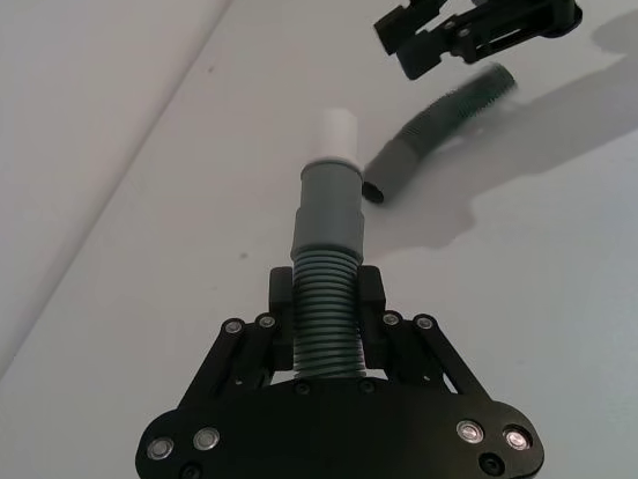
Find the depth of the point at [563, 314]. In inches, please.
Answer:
Close to 10.0in.
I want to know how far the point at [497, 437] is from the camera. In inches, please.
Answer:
About 3.8in.
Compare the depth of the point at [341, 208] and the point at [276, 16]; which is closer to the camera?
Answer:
The nearer one is the point at [341, 208].
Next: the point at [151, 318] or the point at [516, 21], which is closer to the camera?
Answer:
The point at [516, 21] is nearer the lens.
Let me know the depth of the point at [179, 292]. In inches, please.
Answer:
Around 12.2in.
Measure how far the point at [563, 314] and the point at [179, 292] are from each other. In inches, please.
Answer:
9.4in or so.
